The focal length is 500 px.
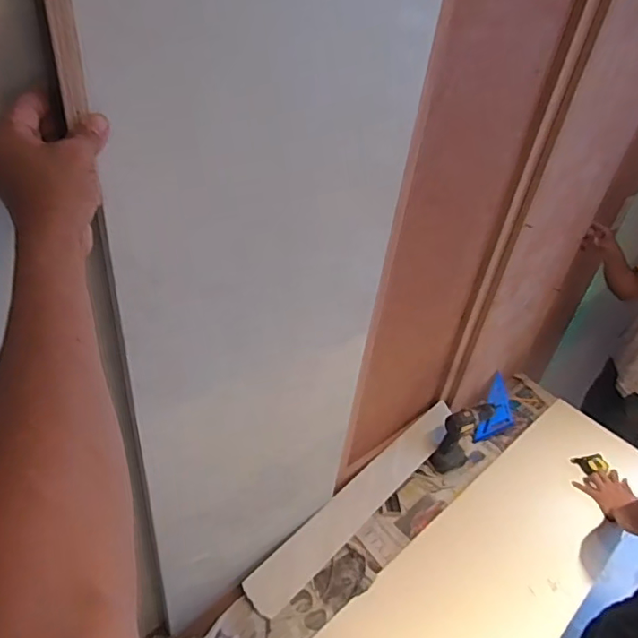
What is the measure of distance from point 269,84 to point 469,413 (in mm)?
1089

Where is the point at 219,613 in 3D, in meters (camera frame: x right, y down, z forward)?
(-0.213, 0.633, 1.085)

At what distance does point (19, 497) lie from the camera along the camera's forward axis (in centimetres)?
25.3

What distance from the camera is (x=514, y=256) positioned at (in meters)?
1.241

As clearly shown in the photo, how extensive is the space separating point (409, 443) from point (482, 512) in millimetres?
264

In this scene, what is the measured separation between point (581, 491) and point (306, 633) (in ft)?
2.866

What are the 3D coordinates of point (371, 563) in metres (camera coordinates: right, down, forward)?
(0.124, 0.578, 1.194)

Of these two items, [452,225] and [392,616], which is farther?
[392,616]

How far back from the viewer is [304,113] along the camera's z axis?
0.598 meters

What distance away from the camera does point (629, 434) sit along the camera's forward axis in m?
1.634

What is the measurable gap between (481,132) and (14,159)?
0.767 metres

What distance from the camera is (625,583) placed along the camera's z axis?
193.1 cm

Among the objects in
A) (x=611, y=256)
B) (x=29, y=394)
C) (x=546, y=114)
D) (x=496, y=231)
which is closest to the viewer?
(x=29, y=394)

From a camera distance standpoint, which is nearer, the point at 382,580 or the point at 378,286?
the point at 378,286

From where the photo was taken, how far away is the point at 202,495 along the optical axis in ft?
3.304

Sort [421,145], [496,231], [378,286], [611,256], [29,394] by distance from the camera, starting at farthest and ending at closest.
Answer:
[611,256] > [496,231] > [378,286] > [421,145] > [29,394]

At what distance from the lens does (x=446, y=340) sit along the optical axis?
1306 millimetres

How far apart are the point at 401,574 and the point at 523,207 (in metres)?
0.917

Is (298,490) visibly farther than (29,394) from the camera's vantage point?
Yes

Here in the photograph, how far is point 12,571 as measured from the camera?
0.774 feet

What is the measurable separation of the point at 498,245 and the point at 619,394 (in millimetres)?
922

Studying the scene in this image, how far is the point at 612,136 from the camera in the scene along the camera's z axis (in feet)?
4.172

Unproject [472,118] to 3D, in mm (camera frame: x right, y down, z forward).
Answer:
(262, -342, 861)
